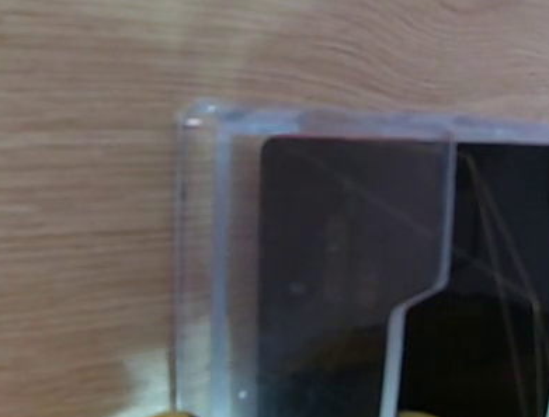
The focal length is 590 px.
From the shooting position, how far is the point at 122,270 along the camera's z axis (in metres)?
0.10

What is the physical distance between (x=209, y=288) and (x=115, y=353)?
0.02m

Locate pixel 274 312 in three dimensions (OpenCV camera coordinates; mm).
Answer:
(0, 18, 100)

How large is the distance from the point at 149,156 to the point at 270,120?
26mm

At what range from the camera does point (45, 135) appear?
9.0 cm

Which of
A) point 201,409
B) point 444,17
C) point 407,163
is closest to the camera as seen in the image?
point 407,163

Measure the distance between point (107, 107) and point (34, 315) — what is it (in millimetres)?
37

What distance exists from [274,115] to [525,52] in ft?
0.31

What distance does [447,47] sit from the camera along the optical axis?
5.59 inches

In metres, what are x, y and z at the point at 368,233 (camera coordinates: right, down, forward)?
(0.014, 0.004, 0.089)

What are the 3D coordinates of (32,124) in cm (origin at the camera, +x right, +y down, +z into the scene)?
(-3.9, -1.3, 8.8)

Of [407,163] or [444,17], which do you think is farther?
[444,17]

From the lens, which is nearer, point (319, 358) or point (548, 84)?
point (319, 358)

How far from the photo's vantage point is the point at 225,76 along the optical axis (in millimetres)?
107

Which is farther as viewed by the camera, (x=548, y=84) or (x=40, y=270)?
(x=548, y=84)

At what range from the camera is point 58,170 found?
0.301ft

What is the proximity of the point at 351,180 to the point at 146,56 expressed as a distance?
0.04 m

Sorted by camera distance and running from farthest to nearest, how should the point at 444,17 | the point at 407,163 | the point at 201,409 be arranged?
the point at 444,17 > the point at 201,409 > the point at 407,163

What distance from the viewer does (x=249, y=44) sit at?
10.9cm

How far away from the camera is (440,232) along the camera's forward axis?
0.278 ft

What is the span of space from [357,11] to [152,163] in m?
0.06

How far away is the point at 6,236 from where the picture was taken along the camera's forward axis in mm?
88

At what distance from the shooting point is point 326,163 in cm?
9.1
